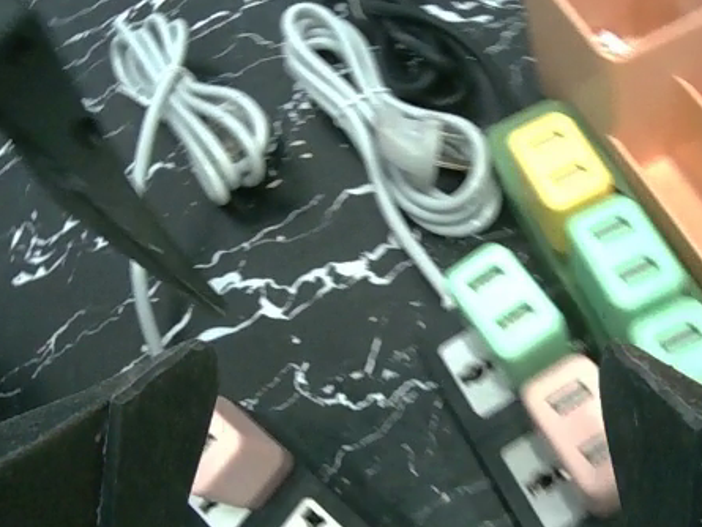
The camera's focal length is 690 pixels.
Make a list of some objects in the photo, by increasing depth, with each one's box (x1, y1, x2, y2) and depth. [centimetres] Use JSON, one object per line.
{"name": "pink plug adapter", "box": [521, 353, 620, 518], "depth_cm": 21.0}
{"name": "pink plug adapter", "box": [191, 398, 293, 510], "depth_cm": 23.4}
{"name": "yellow plug adapter", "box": [508, 112, 615, 254], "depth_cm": 24.8}
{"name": "coiled white cable", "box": [281, 3, 502, 308], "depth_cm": 31.2}
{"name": "coiled white cable", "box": [109, 14, 270, 355], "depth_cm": 37.1}

